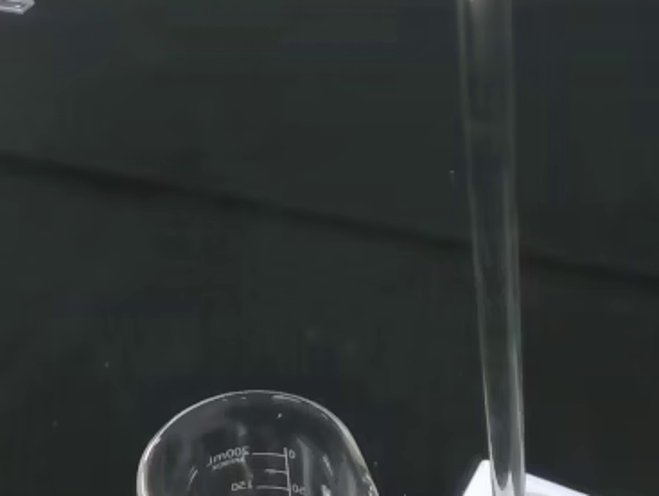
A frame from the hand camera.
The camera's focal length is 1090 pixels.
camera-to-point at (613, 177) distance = 61.0 centimeters.
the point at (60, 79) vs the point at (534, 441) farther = The point at (60, 79).
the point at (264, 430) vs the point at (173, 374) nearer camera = The point at (264, 430).
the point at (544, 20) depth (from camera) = 75.9 centimeters.
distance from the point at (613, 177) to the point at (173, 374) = 27.1 centimeters.
